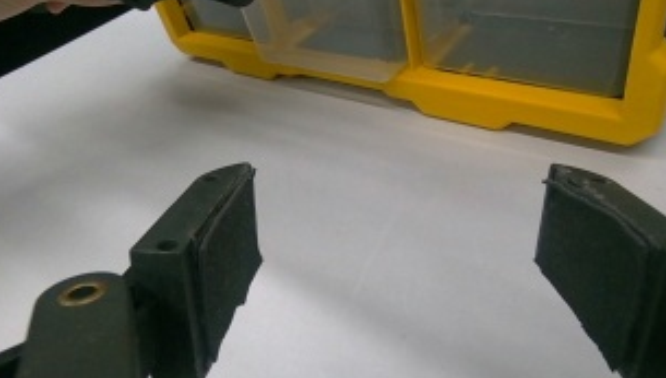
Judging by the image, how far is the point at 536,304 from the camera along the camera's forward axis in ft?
0.591

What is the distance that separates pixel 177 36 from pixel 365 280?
0.321 metres

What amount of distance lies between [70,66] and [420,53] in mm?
394

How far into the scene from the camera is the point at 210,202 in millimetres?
83

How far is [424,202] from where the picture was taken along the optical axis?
237mm

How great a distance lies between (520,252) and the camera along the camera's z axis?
0.200 meters

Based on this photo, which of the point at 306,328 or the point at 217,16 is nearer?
the point at 306,328

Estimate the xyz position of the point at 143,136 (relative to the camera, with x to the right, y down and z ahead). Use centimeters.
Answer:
(-13.9, -3.9, 35.8)

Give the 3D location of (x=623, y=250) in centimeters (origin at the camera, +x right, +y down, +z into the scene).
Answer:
(4.8, 1.0, 7.6)

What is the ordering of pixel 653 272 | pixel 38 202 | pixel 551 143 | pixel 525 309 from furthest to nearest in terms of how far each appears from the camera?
1. pixel 38 202
2. pixel 551 143
3. pixel 525 309
4. pixel 653 272

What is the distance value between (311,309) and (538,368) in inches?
3.66

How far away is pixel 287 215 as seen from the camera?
0.256 meters

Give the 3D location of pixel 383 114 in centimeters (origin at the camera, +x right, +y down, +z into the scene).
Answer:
(3.3, -4.8, 30.5)

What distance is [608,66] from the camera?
0.214 metres

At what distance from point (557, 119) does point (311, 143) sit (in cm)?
14.4

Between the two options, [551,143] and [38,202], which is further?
[38,202]

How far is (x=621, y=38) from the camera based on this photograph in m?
0.200

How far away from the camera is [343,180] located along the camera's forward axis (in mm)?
266

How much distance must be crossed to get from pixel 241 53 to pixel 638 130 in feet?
0.927

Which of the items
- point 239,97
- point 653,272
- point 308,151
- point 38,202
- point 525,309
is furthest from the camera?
point 239,97

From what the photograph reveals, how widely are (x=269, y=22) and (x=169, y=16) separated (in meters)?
0.147

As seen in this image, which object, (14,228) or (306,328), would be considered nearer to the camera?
(306,328)

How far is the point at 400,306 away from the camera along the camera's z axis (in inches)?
7.69
